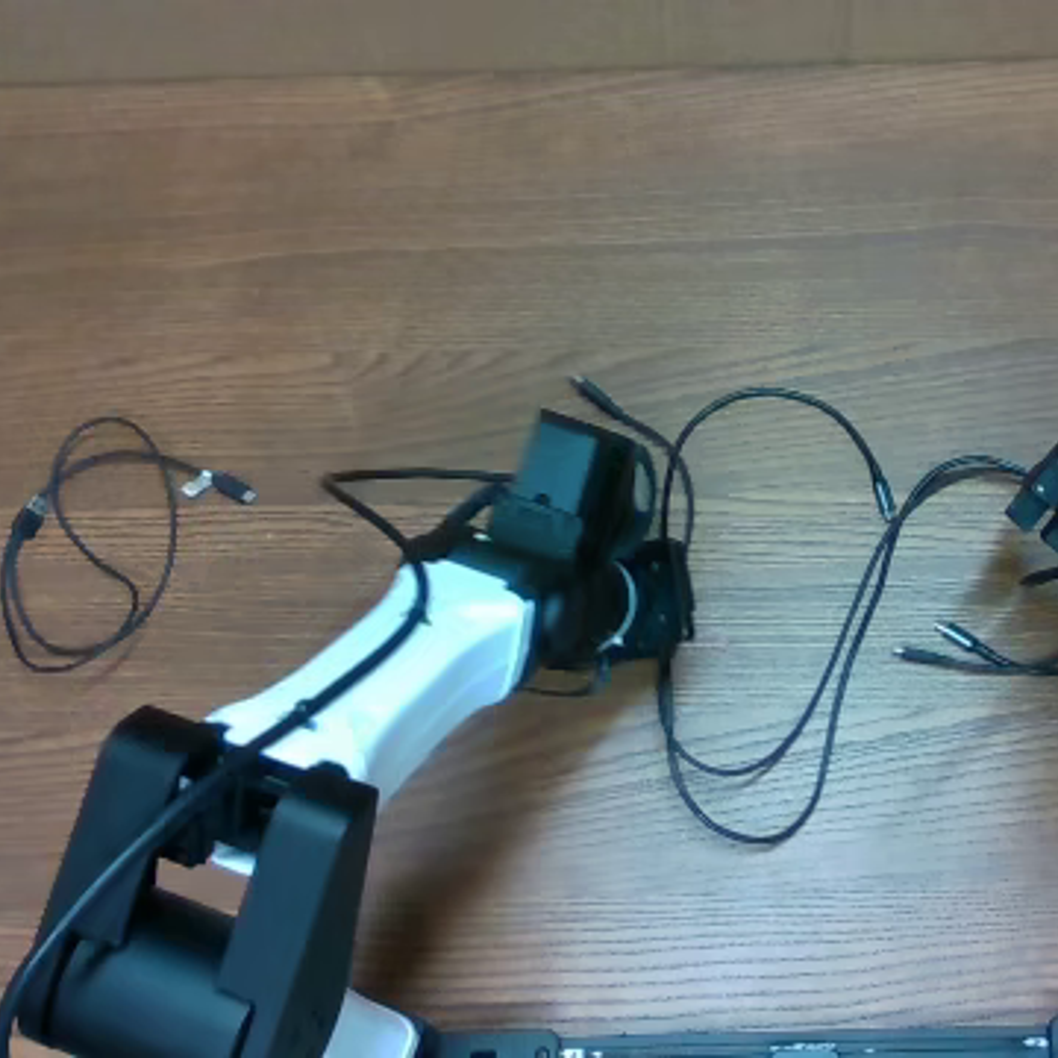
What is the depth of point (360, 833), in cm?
45.2
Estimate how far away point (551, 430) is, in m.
0.70
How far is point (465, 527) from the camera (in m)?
0.67
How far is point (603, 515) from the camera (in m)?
0.73
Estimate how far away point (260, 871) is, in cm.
44.1
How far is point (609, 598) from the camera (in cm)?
76.3
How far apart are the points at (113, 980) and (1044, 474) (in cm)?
57.1
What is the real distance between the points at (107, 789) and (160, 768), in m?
0.02
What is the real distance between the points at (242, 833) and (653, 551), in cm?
36.7
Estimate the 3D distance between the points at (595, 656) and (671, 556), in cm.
7.8
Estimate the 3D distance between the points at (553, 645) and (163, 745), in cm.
22.9
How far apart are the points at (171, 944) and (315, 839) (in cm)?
6.8
